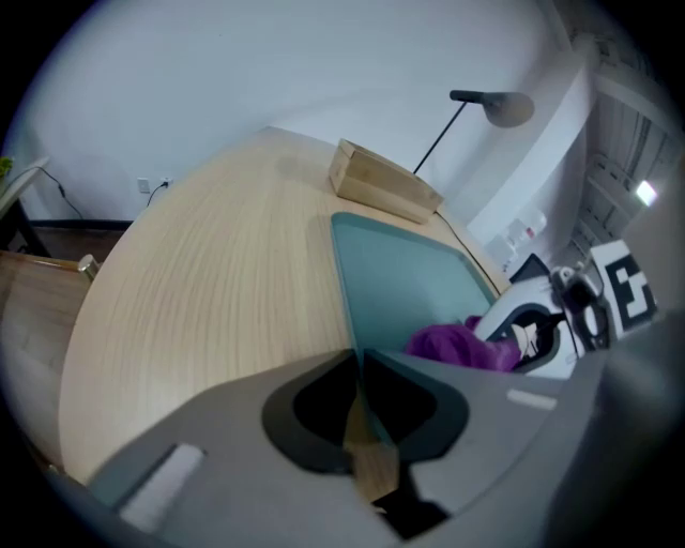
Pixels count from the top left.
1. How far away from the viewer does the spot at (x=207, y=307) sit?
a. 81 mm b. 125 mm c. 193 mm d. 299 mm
a.
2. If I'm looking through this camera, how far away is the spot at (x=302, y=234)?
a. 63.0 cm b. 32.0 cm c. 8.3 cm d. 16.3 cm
d.
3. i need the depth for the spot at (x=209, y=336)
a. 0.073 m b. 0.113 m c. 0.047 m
a.
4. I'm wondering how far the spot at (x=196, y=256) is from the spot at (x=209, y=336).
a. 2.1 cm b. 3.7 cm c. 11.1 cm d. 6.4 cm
d.
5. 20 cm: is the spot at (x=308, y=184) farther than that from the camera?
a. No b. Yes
b.
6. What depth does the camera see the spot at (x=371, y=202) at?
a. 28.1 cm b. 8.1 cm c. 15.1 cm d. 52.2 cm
a.
